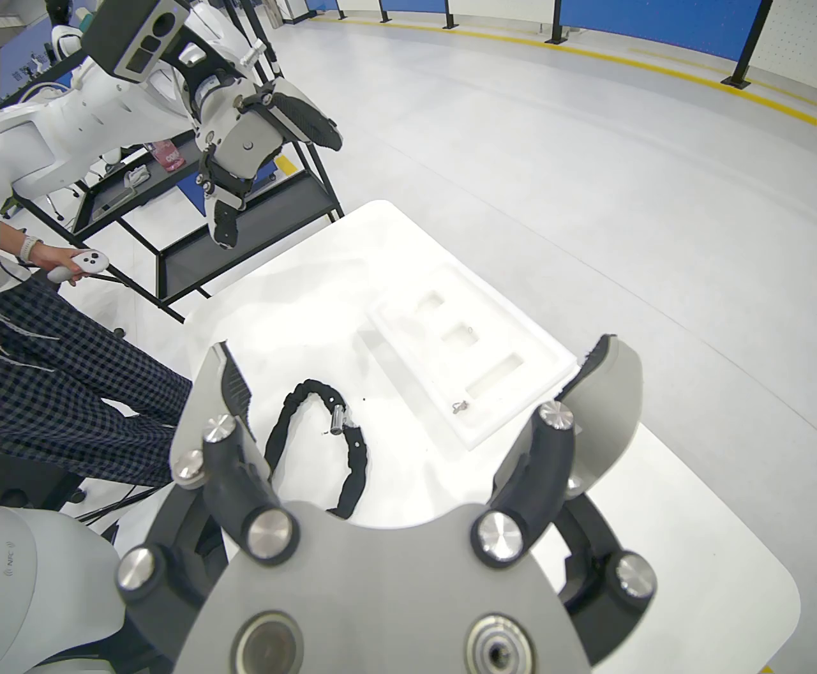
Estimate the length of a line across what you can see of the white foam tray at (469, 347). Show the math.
Real size ≈ 20.5 cm
Opposite edges: (417, 379), (515, 306)
Size in pixels = sqrt((515 - 417)^2 + (379 - 306)^2) = 122 px
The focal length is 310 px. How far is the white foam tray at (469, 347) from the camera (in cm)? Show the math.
Depth = focal length * real size / size in pixels = 310 * 20.5 / 122 = 52.1 cm
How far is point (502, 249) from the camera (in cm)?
135.7
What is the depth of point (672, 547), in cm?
32.3
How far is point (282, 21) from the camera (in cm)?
463.6
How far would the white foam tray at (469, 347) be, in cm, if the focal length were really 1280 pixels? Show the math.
Depth = focal length * real size / size in pixels = 1280 * 20.5 / 122 = 215.1 cm
